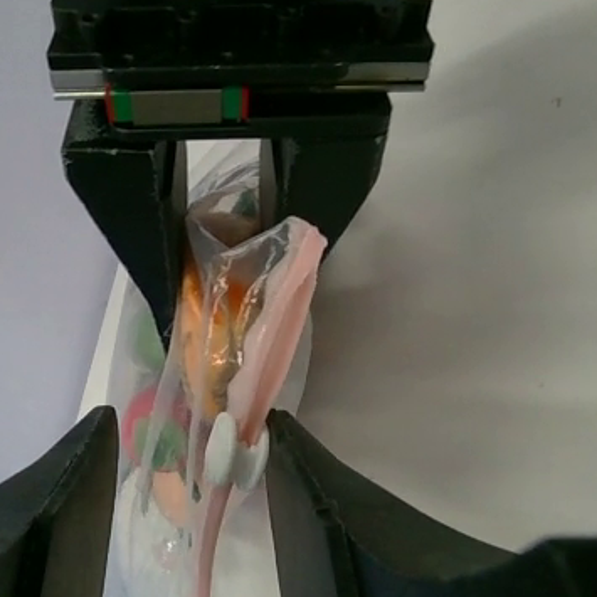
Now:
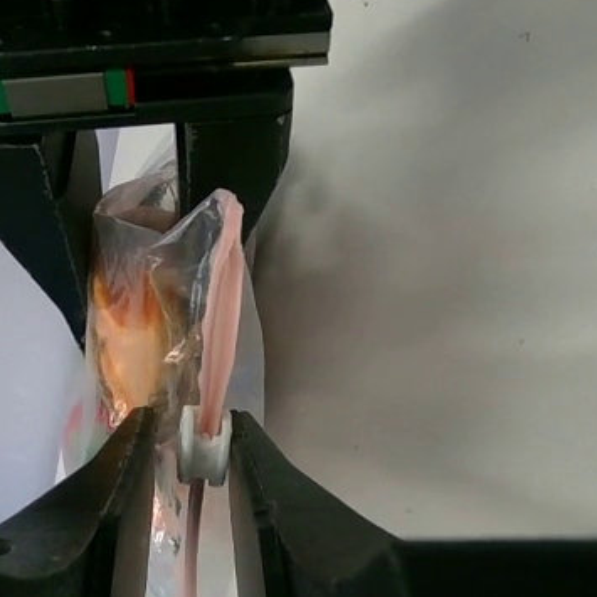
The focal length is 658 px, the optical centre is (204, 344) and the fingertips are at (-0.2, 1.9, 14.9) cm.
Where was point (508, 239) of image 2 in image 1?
[547, 277]
